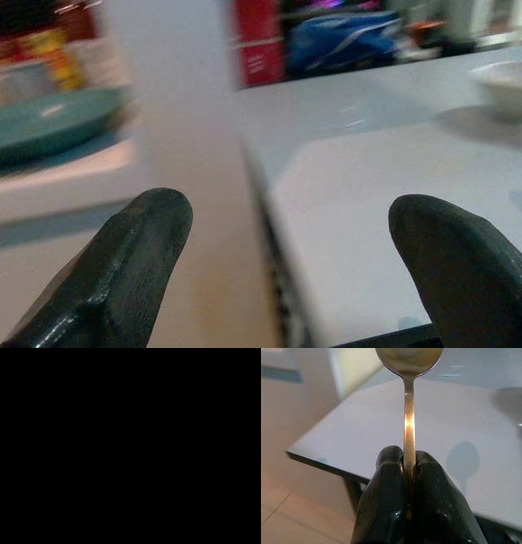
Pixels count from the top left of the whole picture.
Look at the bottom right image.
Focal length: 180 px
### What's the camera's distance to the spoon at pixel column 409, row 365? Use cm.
It's roughly 11.3 cm from the lens.

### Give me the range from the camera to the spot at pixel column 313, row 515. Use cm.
Roughly 89.8 cm.

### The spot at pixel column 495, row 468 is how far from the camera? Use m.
0.213 m from the camera.

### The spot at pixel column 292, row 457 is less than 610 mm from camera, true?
Yes.

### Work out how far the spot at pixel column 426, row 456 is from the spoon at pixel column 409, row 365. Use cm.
Roughly 6.4 cm in a straight line.

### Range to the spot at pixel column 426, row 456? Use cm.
Roughly 8.2 cm from the viewpoint.

